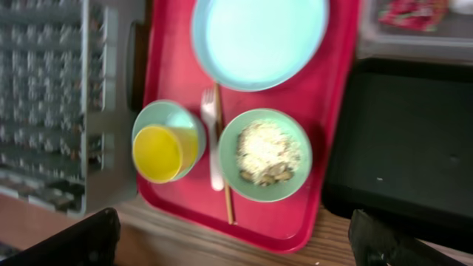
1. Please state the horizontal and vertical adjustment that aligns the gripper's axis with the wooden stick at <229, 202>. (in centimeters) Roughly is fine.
1 to the left / 18 down
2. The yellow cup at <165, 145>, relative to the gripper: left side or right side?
left
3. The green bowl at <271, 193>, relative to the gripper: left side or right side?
right
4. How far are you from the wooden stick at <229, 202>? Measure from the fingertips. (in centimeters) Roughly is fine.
29
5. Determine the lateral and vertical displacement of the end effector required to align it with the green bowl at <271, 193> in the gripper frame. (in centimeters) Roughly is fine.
5 to the right / 14 down
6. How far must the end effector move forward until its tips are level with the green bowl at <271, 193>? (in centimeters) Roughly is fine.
19
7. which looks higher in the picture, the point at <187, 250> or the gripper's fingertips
The gripper's fingertips.
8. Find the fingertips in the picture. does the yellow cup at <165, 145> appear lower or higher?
Higher.
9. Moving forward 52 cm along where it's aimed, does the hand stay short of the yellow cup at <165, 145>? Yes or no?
No.
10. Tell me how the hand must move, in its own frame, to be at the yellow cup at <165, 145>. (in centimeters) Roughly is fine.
9 to the left / 7 down / 21 forward
